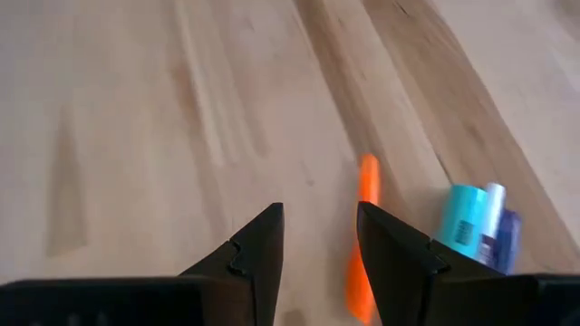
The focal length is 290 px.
Is the purple marker at (505, 240) still farther away than 1.5 centimetres along the line the tool tip is pointing? Answer yes or no. yes
In the image from the wrist camera, what shift lines the gripper up on the teal marker at (464, 215)? I need it in cm. right: 7.4, down: 2.1
Give the lateral move that would center the gripper on the orange marker at (359, 284). I need it in cm. right: 2.3
How far forward until the jaws are level with the teal marker at (464, 215)? I need it in cm. 3.3
If I want the fingers aimed exactly at the purple marker at (505, 240), how do I shift them without going forward? I need it in cm. right: 9.6, down: 3.3
vertical offset of the orange marker at (359, 284) from the tool axis in the end effector's frame? I need it in cm. down: 5.7
Ignoring left-right and up-down, how far ahead of the fingers along the approach axis is the orange marker at (359, 284)? I need it in cm. 2.5
